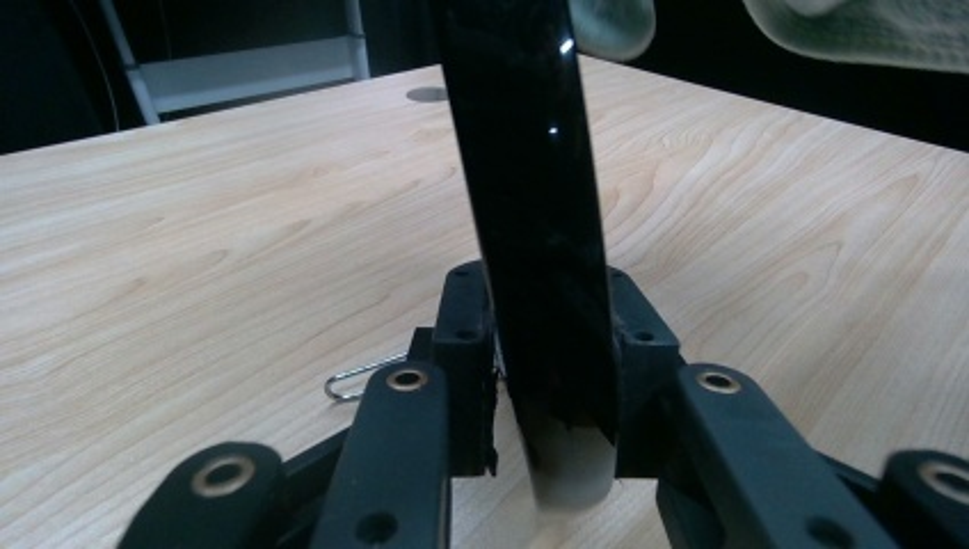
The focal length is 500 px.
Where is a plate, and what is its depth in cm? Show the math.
Position in the image: (526, 172)
Edges: (482, 258), (601, 236)
Apparent size = √((601 − 482)² + (258 − 236)²) = 121 px
True size ≈ 1.6 cm
Depth = focal length × true size ÷ apparent size = 500 × 1.6 ÷ 121 = 6.6 cm
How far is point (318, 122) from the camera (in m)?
0.441
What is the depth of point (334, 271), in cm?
26.7
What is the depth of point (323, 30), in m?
1.742
